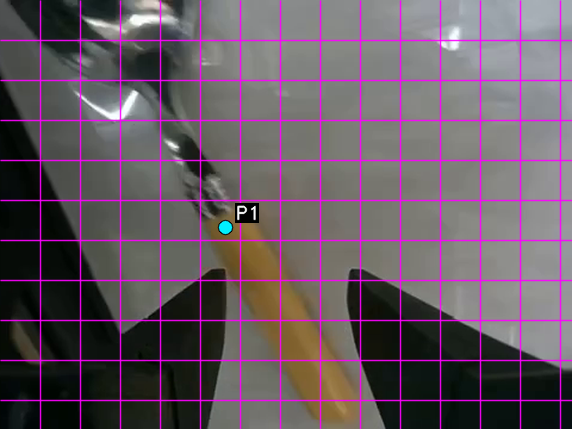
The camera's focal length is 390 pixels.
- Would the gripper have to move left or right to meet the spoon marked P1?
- left
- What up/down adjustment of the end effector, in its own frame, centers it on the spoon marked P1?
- up 1.8 cm
